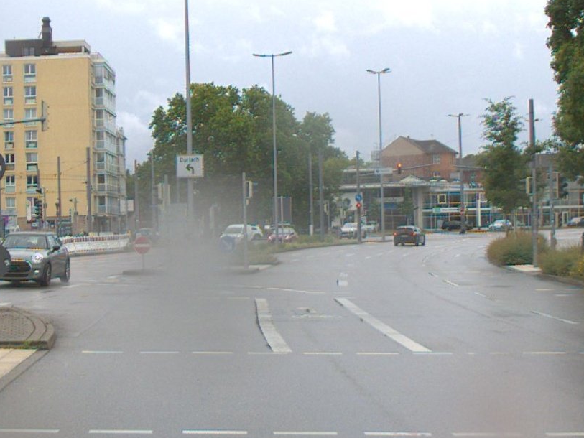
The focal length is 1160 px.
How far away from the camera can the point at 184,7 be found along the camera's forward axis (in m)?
40.3

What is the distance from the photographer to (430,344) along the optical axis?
15825 millimetres

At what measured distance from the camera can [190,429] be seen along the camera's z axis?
29.2 feet

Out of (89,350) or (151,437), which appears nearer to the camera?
(151,437)

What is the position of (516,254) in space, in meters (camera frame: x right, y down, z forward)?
(8.89, 1.35, 47.48)

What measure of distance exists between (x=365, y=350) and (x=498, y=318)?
5730 mm

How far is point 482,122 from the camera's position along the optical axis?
53646 millimetres

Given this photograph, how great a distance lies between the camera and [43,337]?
596 inches

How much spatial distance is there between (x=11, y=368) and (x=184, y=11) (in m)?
29.2

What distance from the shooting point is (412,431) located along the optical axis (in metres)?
9.14

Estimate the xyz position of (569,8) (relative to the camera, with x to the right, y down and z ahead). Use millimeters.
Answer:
(11983, -8709, 51960)

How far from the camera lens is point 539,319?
791 inches

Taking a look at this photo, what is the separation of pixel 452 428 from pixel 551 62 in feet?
153

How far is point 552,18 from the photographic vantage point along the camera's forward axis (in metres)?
54.2

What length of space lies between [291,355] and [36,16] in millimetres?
5106

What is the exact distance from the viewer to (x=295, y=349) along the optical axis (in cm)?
1554

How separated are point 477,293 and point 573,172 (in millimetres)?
7859

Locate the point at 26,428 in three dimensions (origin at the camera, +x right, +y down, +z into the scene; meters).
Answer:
(-2.09, 1.58, 9.01)

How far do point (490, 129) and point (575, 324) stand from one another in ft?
113
